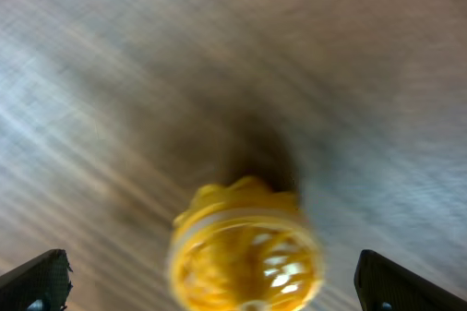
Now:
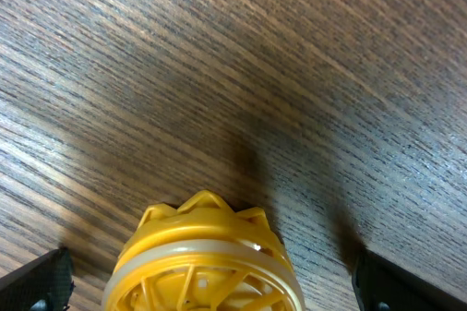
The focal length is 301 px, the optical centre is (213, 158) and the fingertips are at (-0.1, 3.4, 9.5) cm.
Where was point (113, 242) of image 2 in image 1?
[155, 205]
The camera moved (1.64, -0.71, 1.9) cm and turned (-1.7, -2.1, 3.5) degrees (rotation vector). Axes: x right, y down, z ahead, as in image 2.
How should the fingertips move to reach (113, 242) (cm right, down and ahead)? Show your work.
In image 1: (155, 205)
Lens distortion: small
Corrected for the turn = (155, 205) rotated by (1.7, 2.1, -3.5) degrees = (169, 199)
Parallax in x = 169 - 113 = 56 px
Pixels from centre = 169 - 213 = -44 px
Depth = (focal length * move right - pixels from centre * move ahead) / parallax = (301 * 1.64 - (-44) * 1.9) / 56 = (493.64 - (-83.6)) / 56 = 577.24 / 56 = 10.3 cm
Right of the camera = (x - centre x) * depth / focal length = (113 - 213) * 10.3 / 301 = -3.4 cm
Down from the camera = (y - centre y) * depth / focal length = (242 - 158) * 10.3 / 301 = 2.9 cm
From the fingertips = (right, down, depth) - fingertips = (-3.4, 2.9, 10.3) - (-0.1, 3.4, 9.5) = (-3.3, -0.5, 0.8) cm
Between the fingers? maybe
